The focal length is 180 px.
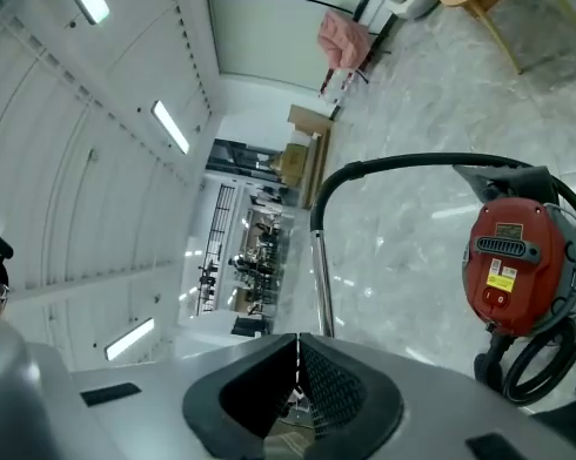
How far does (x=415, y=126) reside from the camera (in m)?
1.09

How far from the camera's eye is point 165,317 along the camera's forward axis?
10.742ft

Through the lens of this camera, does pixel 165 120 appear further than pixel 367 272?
Yes

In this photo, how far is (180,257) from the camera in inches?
150.85

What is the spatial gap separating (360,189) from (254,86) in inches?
126.71

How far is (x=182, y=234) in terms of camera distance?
3802mm

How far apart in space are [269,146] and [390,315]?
5569 millimetres

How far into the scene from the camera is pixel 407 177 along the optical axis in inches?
44.67

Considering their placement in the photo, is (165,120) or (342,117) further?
(342,117)

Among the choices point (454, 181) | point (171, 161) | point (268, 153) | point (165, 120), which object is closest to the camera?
point (454, 181)

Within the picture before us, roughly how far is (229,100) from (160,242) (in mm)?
3443

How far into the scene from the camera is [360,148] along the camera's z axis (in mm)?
2071

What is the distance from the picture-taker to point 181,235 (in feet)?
12.37

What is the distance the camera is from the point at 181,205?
3.65 m

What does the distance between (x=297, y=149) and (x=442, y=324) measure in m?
4.84

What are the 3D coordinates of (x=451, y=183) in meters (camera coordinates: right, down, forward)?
(0.876, -0.276, 0.744)

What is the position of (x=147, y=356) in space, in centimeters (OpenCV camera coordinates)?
(-286.9, 243.1, 251.6)
